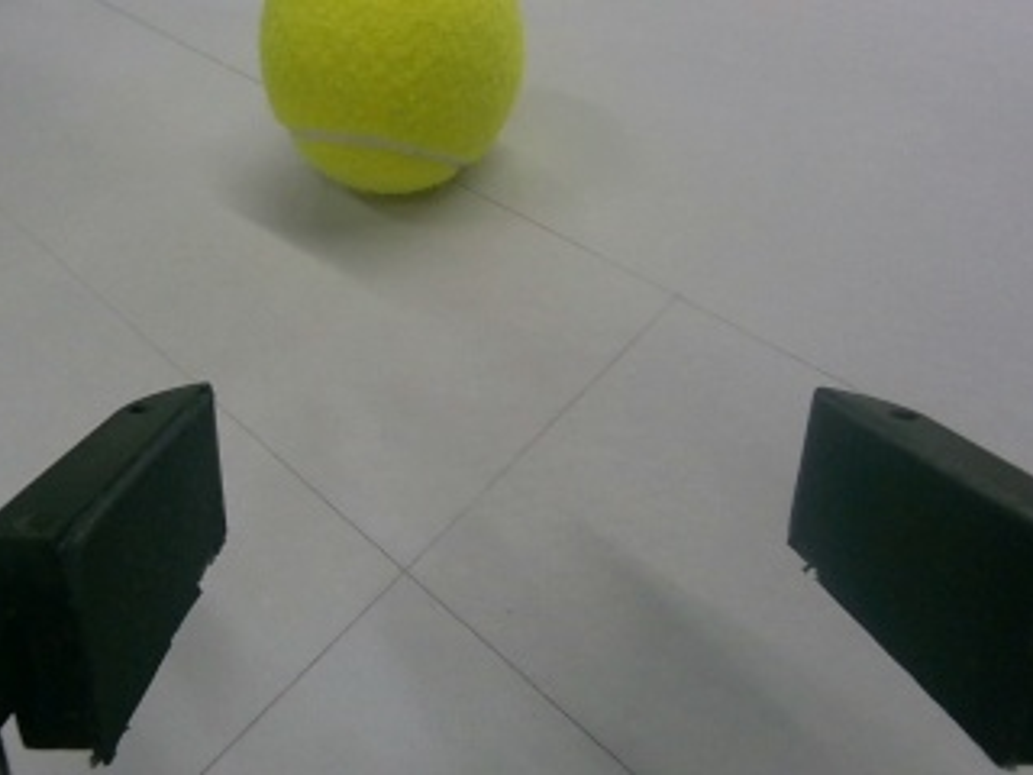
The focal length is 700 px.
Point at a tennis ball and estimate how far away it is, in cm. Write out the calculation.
Position in the image: (392, 72)
Opposite edges: (269, 96), (514, 96)
Span in pixels = 514 - 269 = 245 px
Real span ≈ 5.9 cm
Depth = focal length * real span / span in pixels = 700 * 5.9 / 245 = 16.9 cm
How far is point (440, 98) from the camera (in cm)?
15.8
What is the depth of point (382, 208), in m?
0.193
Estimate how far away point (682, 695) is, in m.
0.113
